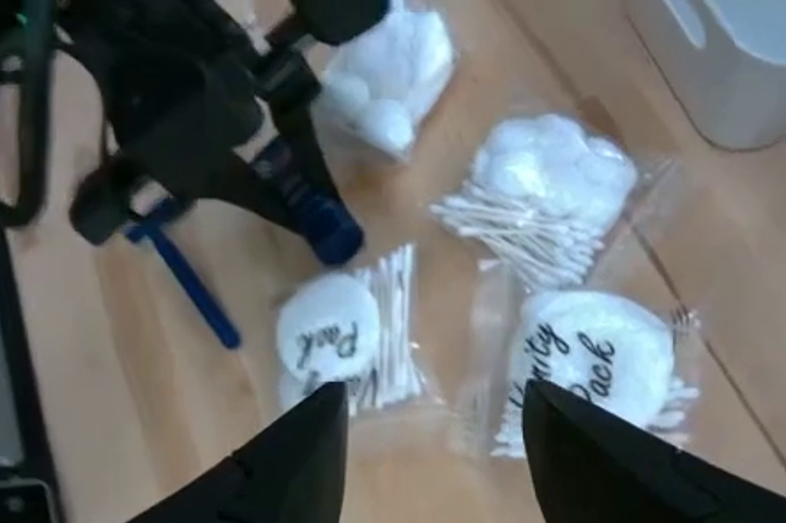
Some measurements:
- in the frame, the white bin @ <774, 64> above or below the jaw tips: above
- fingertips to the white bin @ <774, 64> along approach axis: 13.8 centimeters
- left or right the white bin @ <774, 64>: right
